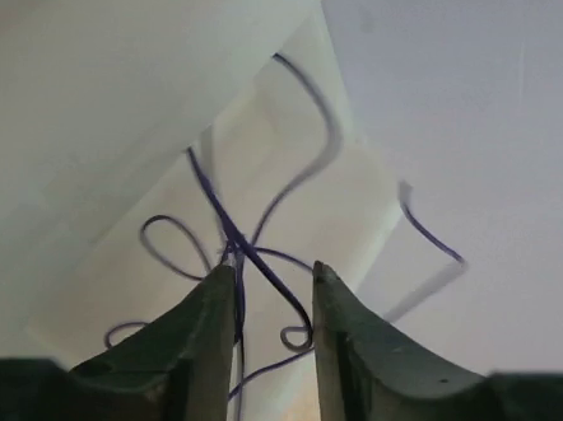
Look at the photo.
Work out how far the spot at pixel (98,304) is from the camera's viewpoint. Answer in mm. No need to be exact. Answer in JSON. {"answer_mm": 199}
For this image, determine the depth of the spot at pixel (101,256). Answer in mm. No need to be exact. Answer in JSON. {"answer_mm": 195}
Is the spot at pixel (195,386) at a shallower depth than the spot at pixel (96,188)? Answer in JSON. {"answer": true}
I want to know how far the spot at pixel (415,370) is from the spot at pixel (96,188). Answer in mm. No need to be exact. Answer in JSON. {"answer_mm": 66}
